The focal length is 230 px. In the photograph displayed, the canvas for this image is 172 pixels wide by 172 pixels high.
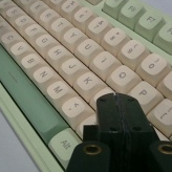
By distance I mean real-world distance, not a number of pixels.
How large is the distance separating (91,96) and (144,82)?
0.113ft

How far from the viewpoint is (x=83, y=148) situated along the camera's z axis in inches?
2.66

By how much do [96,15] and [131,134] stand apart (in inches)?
5.48

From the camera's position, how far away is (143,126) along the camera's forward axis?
0.232 feet

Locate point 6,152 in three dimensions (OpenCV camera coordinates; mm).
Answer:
(-58, 49, 168)

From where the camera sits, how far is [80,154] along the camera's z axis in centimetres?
6.4

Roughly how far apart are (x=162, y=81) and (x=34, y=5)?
0.460 feet

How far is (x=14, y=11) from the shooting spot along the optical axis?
21.8 cm

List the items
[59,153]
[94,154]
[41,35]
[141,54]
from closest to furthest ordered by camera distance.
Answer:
[94,154] < [59,153] < [141,54] < [41,35]

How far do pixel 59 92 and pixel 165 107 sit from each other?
0.224 ft

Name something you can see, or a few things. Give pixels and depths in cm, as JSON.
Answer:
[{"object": "keyboard", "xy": [146, 29], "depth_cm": 16.4}]

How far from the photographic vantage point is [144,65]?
0.483 feet

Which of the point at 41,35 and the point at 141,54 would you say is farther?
the point at 41,35

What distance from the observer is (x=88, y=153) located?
0.065 m

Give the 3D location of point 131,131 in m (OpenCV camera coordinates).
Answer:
(0.014, 0.014, 0.068)

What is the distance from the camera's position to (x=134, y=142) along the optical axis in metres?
0.068

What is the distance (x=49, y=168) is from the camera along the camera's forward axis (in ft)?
0.429

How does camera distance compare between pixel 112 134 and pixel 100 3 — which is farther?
pixel 100 3
